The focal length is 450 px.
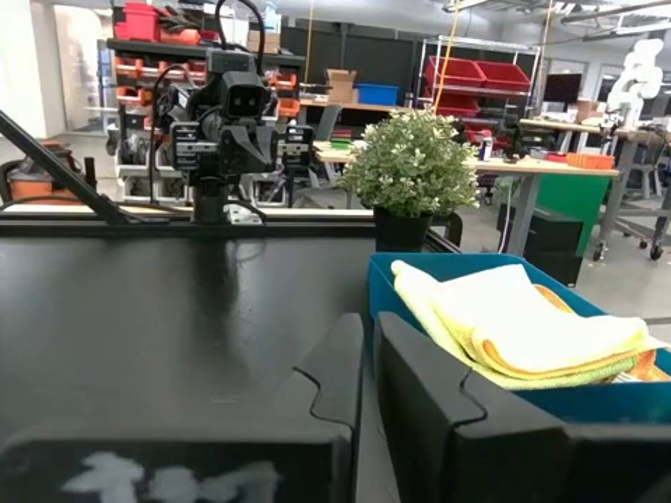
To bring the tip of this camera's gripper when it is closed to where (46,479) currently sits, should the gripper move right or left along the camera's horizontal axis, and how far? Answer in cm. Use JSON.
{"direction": "left", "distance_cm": 3.1}

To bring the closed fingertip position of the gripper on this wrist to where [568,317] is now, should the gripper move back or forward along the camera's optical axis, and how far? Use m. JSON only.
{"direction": "forward", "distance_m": 0.232}

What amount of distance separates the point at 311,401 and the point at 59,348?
1.386ft

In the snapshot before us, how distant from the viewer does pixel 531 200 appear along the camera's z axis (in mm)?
2895

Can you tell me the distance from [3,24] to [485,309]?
550.2cm

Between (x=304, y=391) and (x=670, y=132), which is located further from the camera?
(x=670, y=132)

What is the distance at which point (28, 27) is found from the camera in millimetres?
4288

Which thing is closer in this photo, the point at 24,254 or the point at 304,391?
the point at 304,391

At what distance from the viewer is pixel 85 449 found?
35 millimetres

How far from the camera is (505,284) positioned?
44.5 cm

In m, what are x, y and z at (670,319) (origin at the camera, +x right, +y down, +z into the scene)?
(1.913, 0.388, 2.621)

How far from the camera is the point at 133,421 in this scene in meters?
0.33

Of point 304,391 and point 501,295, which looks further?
point 501,295

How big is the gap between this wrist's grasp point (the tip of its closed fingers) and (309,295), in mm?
442

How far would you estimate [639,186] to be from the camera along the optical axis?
3.94 meters

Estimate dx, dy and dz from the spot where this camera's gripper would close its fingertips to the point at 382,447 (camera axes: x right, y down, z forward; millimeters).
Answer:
(26, 123, 219)

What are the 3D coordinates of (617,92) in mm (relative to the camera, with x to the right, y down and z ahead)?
(2019, -1137, 3292)

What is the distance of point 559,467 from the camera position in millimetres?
37

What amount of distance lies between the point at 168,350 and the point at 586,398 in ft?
1.12

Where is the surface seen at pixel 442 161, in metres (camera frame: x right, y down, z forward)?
(0.136, -0.115, 0.585)

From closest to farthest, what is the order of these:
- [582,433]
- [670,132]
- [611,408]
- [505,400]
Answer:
1. [582,433]
2. [505,400]
3. [611,408]
4. [670,132]

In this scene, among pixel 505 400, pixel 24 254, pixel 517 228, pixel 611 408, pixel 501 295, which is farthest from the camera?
pixel 517 228

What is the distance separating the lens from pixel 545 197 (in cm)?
317.1

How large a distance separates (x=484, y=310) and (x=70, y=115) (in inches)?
217.91

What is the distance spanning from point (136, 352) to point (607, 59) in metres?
5.67

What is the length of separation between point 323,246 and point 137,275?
281 mm

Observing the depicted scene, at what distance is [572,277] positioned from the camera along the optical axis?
2.98m
